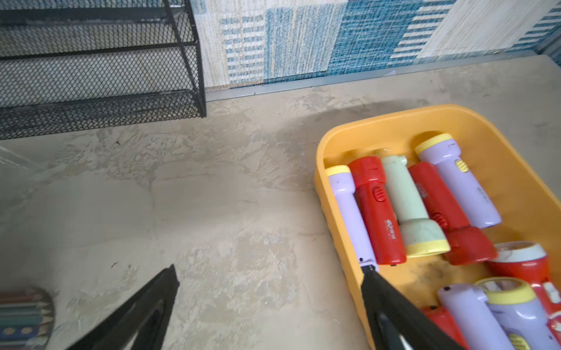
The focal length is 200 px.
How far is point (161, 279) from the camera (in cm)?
8.4
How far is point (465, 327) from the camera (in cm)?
19.9
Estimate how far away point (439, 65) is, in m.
0.398
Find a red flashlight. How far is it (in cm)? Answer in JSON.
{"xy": [367, 168], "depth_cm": 25.0}
